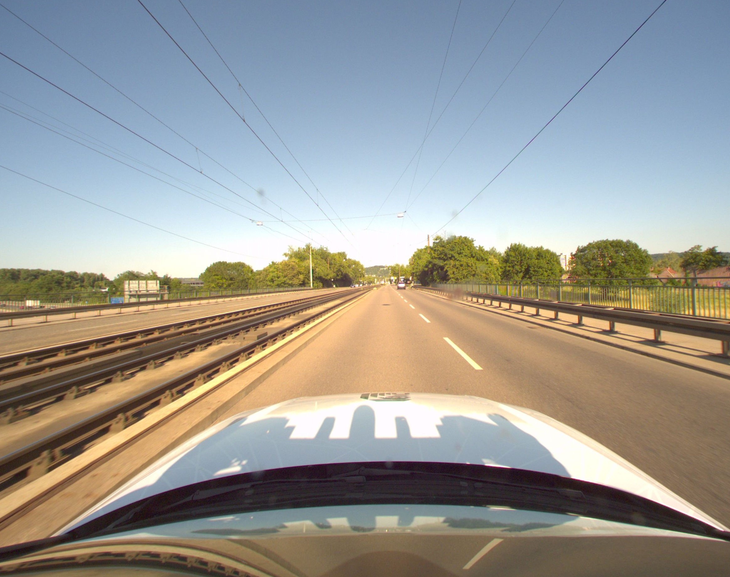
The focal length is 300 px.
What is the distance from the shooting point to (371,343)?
25.0 feet

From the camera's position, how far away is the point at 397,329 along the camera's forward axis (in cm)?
973

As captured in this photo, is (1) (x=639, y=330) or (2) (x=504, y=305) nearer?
(1) (x=639, y=330)

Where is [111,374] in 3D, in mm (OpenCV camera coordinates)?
(-4094, 1370, 5207)

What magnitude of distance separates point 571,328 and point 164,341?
435 inches

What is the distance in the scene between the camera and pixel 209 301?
1166 inches

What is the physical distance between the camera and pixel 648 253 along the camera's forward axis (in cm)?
6367

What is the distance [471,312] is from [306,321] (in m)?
7.74

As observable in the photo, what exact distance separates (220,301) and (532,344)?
29015mm

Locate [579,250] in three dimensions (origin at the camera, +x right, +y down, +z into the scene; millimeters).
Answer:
(55094, -9776, 74039)

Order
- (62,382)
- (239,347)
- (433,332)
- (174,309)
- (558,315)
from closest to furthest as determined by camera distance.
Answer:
(62,382), (239,347), (433,332), (558,315), (174,309)

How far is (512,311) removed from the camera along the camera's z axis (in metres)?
13.5

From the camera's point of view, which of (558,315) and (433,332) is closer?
(433,332)

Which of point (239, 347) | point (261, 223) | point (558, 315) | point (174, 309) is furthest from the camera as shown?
point (261, 223)

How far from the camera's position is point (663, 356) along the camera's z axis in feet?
17.8

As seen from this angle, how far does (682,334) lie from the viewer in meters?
5.48

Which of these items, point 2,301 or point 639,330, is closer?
point 639,330

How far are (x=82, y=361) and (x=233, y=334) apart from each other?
10.5 feet

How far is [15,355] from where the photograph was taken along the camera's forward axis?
23.1 ft

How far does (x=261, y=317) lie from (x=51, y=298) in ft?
51.3

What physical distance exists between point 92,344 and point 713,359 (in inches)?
529

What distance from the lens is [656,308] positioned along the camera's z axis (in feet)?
32.5

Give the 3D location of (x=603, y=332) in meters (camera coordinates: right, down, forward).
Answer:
(6.41, 1.16, 7.79)
